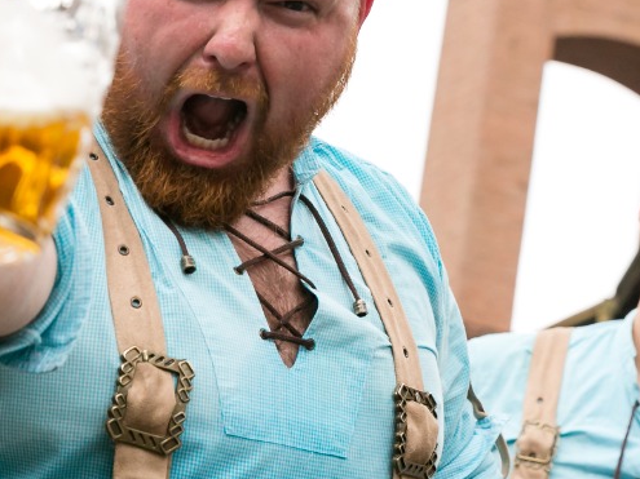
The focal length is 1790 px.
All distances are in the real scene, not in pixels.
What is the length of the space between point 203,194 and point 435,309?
49 cm

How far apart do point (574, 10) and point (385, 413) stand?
20223 mm

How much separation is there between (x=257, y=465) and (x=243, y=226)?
42 centimetres

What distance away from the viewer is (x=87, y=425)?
1850mm

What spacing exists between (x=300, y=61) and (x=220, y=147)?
0.15 m

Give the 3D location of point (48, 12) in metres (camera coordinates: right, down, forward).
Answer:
(-0.18, -0.15, 1.21)

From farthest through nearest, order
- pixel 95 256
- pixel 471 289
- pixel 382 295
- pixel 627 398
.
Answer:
pixel 471 289
pixel 627 398
pixel 382 295
pixel 95 256

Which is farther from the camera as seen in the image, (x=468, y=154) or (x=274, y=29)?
(x=468, y=154)

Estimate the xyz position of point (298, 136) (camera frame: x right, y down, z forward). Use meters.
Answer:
(-0.03, -0.13, 2.24)

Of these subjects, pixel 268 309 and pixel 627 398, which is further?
pixel 627 398

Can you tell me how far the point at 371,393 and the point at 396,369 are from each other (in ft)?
0.21

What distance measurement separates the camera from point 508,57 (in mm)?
21226

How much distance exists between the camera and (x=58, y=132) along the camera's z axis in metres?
1.20

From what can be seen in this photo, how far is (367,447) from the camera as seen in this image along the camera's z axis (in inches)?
83.5

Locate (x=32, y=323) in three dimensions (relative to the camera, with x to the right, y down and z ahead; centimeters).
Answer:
(-27, 8, 166)

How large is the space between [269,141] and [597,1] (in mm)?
20499

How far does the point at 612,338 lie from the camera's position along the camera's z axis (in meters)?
4.49

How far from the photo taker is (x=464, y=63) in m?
21.9

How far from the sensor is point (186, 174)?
2.17 meters

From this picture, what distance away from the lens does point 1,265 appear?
4.84ft

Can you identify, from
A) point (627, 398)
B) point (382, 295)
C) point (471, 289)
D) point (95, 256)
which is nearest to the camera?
point (95, 256)

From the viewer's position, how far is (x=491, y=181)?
20595mm

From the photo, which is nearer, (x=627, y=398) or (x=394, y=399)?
(x=394, y=399)
